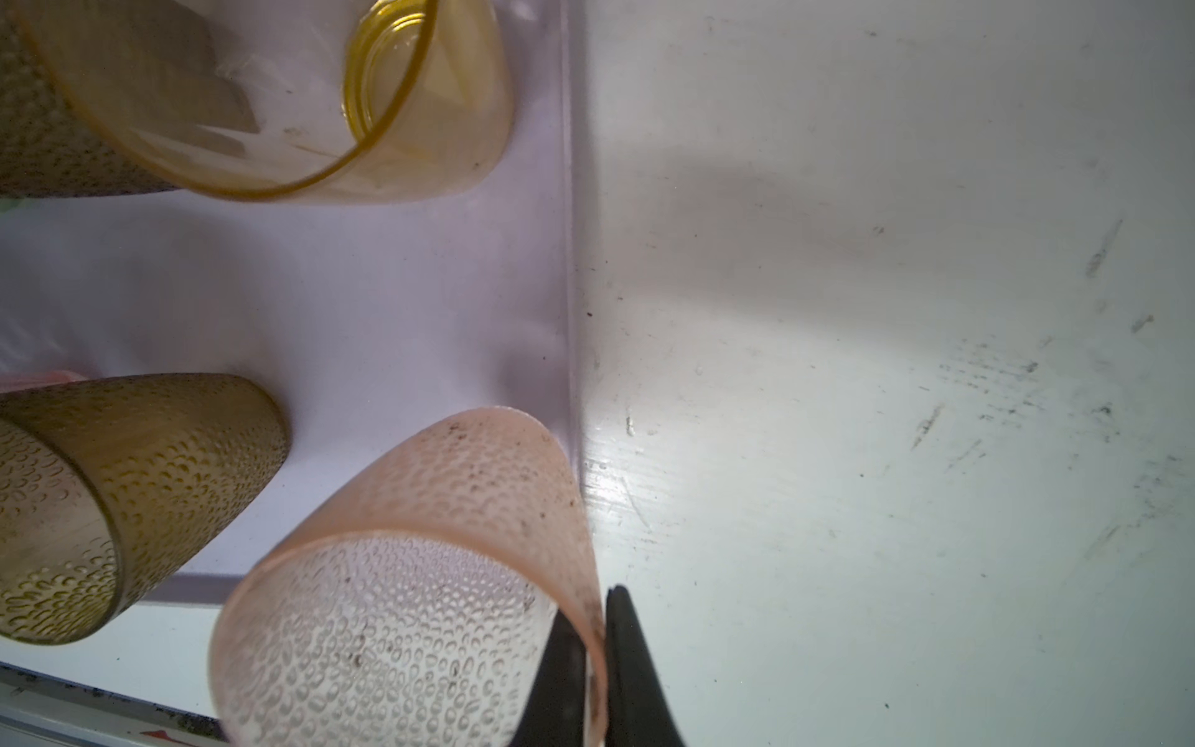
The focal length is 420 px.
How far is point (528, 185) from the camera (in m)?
0.159
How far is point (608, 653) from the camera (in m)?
0.073
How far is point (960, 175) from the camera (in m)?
0.153
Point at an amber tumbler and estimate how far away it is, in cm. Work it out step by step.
Location: (134, 460)
Edge pixels: (144, 376), (144, 594)
Apparent size = 594 - 376 = 218 px
Actual size ≈ 6.8 cm
Depth = focal length * actual size / apparent size = 420 * 6.8 / 218 = 13.1 cm
